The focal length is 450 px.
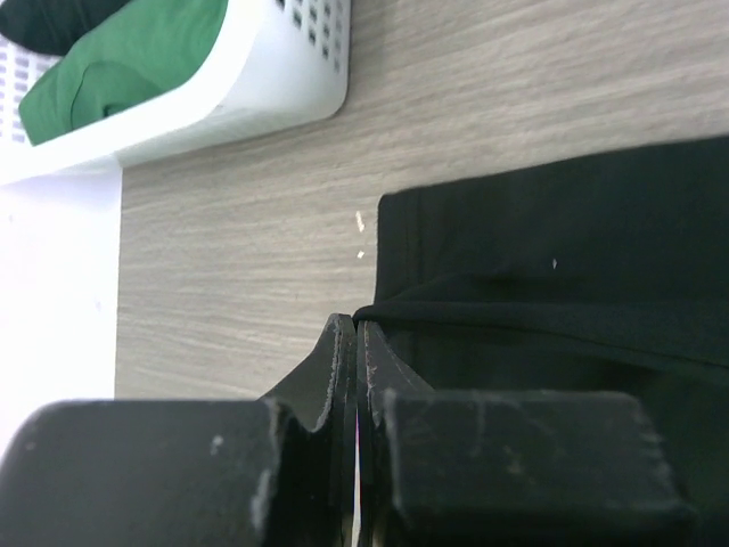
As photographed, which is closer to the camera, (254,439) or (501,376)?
(254,439)

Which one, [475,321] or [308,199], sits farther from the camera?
[308,199]

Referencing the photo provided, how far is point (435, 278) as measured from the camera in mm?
213

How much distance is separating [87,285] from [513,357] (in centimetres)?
38.8

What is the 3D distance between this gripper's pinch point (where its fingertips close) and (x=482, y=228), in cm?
8.7

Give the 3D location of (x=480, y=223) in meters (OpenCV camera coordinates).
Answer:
(0.052, -0.024, 0.203)

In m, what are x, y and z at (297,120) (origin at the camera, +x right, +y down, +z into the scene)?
(-0.036, -0.083, 0.238)

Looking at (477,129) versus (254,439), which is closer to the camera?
(254,439)

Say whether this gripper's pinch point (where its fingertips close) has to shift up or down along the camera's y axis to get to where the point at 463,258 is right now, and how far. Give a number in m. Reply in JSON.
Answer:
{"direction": "up", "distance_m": 0.026}

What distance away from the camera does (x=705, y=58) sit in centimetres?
16.0

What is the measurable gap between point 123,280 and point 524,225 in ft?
1.054

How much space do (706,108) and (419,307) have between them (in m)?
0.132

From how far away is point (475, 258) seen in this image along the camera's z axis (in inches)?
8.01

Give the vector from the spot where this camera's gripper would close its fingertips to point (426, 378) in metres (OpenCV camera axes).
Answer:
(0.033, 0.031, 0.066)

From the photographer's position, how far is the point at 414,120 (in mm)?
225

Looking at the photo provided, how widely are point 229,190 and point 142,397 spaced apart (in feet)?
0.591

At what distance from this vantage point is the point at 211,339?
303mm

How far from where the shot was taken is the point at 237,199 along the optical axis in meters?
0.295

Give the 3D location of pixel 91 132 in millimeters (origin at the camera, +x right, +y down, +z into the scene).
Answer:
(-121, -63, 195)

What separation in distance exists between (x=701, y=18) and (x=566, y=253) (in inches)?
3.76

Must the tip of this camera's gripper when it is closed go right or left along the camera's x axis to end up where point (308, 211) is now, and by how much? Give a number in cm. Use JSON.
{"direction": "left", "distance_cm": 3.0}

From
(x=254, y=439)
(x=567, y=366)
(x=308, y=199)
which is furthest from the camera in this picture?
(x=308, y=199)

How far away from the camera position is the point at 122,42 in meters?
0.236

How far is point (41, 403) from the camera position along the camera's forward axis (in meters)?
0.387

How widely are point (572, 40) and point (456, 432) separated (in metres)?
0.204

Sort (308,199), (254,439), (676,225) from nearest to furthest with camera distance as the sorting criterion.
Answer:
(254,439)
(676,225)
(308,199)

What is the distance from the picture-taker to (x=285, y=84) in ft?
0.633
